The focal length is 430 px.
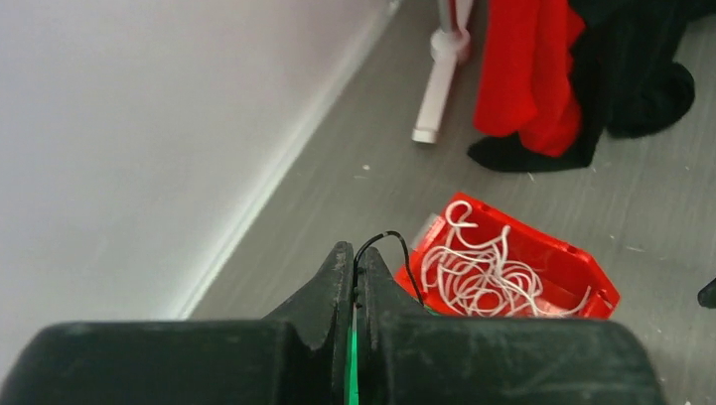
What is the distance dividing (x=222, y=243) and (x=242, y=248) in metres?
0.029

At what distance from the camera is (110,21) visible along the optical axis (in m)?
0.372

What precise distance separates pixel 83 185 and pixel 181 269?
0.565ft

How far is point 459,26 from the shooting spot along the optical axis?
0.625m

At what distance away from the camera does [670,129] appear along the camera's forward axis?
0.511m

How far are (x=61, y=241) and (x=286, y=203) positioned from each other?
0.266 metres

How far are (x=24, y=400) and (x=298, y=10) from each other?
0.605 metres

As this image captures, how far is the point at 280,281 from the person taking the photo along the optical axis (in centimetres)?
53.3

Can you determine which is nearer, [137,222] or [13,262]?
[13,262]

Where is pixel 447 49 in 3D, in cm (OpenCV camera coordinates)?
(13.0, -22.4, 62.5)

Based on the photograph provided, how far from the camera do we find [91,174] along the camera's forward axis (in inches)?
15.74

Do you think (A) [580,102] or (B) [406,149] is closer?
(A) [580,102]

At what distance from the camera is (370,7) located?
2.361 ft

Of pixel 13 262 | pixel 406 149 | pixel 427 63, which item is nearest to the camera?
pixel 13 262

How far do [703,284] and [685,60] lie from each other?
1.018ft

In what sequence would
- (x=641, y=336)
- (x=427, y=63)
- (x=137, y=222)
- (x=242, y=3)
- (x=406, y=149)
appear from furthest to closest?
1. (x=427, y=63)
2. (x=406, y=149)
3. (x=242, y=3)
4. (x=137, y=222)
5. (x=641, y=336)

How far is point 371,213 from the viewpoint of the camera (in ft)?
1.805

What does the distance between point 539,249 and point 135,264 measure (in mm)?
427

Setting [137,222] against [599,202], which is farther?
[599,202]

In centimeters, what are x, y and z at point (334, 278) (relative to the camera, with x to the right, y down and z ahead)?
(-0.6, 1.9, 10.8)

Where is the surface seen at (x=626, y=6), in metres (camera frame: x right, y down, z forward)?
(0.237, -0.173, 0.374)

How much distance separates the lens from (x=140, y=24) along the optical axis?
395mm

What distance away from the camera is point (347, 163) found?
60.0cm
